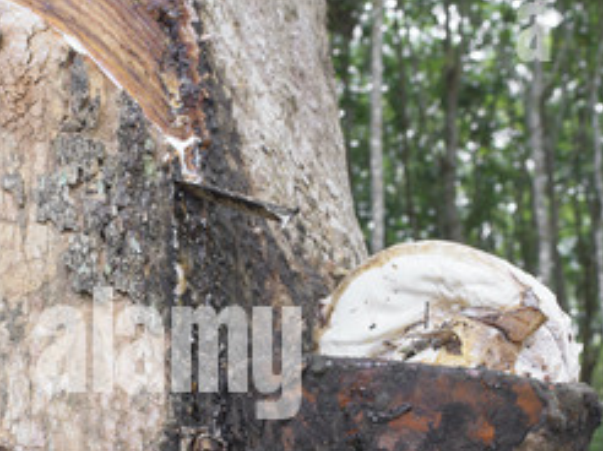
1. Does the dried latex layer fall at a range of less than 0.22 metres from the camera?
No
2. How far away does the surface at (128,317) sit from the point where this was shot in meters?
Measured from the camera, the surface at (128,317) is 0.526 metres away.
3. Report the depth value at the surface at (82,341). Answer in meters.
Seen from the camera, the surface at (82,341) lies at a depth of 0.519 metres.
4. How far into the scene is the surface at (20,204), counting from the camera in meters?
From the viewpoint of this photo, the surface at (20,204) is 0.525 metres away.
